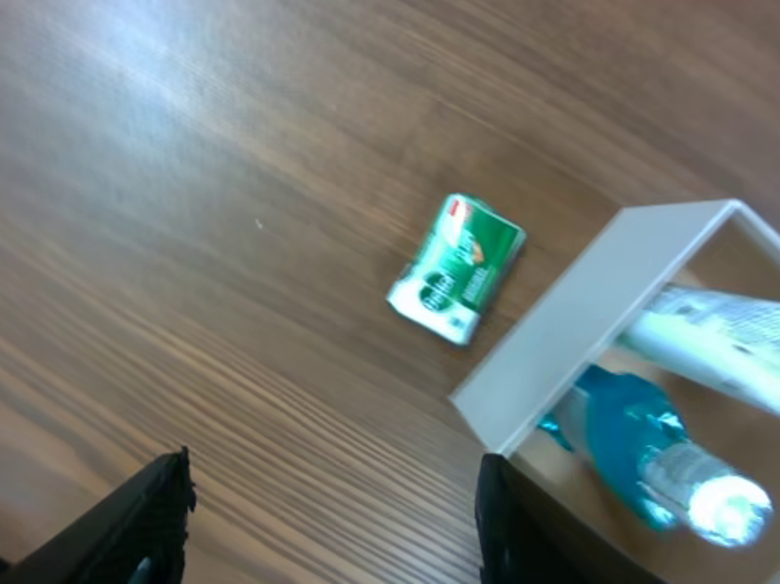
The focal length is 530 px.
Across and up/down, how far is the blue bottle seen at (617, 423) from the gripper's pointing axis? Right 14.5 centimetres / down 10.8 centimetres
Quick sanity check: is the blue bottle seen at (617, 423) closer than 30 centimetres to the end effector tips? Yep
